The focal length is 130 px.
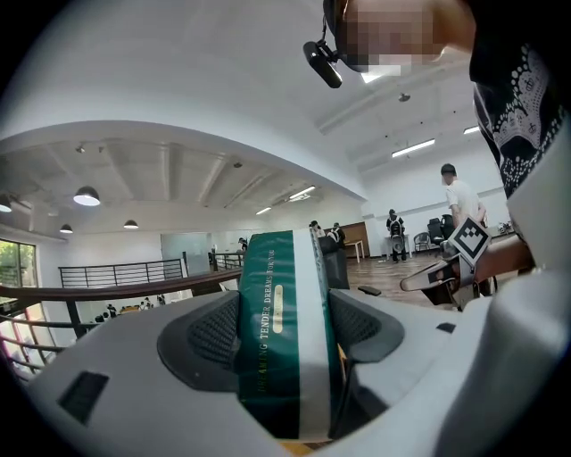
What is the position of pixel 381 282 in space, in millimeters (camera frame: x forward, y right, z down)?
(2369, 2050, 1176)

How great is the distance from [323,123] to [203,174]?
12.258 feet

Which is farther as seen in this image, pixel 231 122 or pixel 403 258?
pixel 403 258

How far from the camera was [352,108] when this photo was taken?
2013mm

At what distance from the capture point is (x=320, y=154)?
2.330 m

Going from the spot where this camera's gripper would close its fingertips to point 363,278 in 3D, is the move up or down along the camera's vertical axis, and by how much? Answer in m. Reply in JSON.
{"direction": "down", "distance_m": 1.190}

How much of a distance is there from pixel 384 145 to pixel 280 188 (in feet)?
13.266

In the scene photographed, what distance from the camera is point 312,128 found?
7.776ft

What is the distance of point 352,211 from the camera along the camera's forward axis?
4878 mm

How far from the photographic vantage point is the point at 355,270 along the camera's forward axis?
3.656 m

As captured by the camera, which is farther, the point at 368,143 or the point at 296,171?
the point at 368,143

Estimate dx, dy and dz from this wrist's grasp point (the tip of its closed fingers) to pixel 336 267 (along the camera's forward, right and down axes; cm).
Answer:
(111.8, 50.1, 33.9)

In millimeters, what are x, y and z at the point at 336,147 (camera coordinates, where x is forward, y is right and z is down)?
(3097, 1373, -2068)

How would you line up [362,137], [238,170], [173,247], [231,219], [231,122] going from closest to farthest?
[231,122] → [362,137] → [238,170] → [173,247] → [231,219]

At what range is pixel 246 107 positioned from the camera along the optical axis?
130.8 cm

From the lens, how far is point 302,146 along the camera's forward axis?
194.6cm

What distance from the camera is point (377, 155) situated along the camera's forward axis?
353.6 cm

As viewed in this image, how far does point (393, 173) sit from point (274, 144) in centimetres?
446.0

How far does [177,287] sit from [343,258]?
1.403 m

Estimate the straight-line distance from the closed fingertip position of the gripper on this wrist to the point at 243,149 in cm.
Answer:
145.9

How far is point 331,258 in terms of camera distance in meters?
1.257

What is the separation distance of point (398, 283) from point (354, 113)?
353.5 cm

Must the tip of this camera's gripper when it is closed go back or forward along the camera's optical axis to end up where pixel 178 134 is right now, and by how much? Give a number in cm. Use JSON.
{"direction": "forward", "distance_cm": 70.1}

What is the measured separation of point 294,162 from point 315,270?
5.964 feet

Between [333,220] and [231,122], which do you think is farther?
[333,220]

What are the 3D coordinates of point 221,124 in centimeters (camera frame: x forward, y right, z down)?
(103.2, -59.2, -97.3)

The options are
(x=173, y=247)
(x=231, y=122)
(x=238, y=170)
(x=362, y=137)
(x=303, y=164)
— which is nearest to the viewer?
(x=231, y=122)
